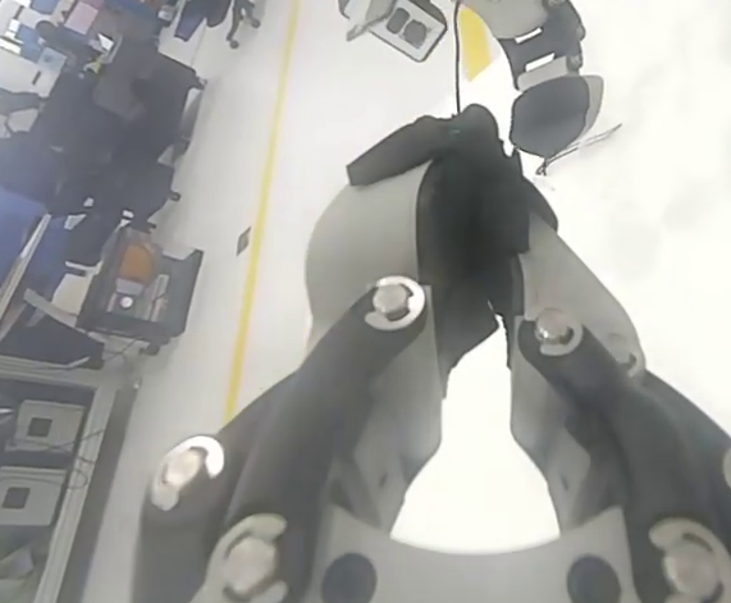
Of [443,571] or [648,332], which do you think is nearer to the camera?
[443,571]

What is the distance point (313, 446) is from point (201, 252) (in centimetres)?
349.8

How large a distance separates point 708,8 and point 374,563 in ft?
1.55

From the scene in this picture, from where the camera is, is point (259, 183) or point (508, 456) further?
point (259, 183)

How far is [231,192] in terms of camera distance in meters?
3.39

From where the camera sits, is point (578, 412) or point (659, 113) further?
point (659, 113)

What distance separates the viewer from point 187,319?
128.33 inches

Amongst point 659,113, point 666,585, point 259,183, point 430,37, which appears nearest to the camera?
point 666,585

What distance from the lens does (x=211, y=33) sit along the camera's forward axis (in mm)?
5455

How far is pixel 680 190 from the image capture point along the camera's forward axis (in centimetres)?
36.6

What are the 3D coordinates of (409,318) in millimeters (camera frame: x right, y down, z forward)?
(8, 2, 97)

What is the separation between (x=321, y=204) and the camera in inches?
95.23

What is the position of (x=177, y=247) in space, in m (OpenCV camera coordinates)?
(-1.120, -0.397, 3.849)

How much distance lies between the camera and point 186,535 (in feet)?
0.27

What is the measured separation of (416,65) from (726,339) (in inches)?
78.55

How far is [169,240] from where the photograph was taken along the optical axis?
4.07 m

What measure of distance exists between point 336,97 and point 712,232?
2487mm

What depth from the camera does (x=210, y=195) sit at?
367.0cm

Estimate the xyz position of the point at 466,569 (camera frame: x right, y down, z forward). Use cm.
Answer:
(1.2, 2.9, 7.1)

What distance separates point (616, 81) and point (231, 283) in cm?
264.4

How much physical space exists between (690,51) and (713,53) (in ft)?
0.07

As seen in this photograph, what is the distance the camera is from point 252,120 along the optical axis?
3.52 metres

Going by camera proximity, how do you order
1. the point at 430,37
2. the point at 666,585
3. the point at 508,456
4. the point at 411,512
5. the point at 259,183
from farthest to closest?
1. the point at 259,183
2. the point at 411,512
3. the point at 508,456
4. the point at 430,37
5. the point at 666,585
